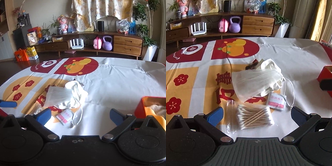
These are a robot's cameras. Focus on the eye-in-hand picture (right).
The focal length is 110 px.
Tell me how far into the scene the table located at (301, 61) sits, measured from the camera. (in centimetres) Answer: Approximately 42.4 cm.
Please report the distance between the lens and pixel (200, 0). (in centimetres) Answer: The camera is 110.1 cm from pixel (200, 0).
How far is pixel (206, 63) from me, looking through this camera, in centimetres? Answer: Depth: 34.8 cm.
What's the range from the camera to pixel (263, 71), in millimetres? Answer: It's 260 mm away.
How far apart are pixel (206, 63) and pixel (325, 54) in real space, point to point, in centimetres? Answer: ~58.1 cm
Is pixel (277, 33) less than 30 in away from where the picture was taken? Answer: no
